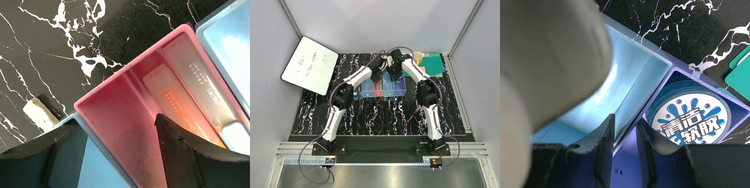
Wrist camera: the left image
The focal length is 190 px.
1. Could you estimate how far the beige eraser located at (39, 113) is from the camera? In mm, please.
208
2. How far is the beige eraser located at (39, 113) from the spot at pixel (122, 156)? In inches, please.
5.3
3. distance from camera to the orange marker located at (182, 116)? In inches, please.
5.7
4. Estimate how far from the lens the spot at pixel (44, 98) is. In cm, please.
21.2
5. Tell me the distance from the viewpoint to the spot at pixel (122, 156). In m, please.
0.114
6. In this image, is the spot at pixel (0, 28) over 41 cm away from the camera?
no
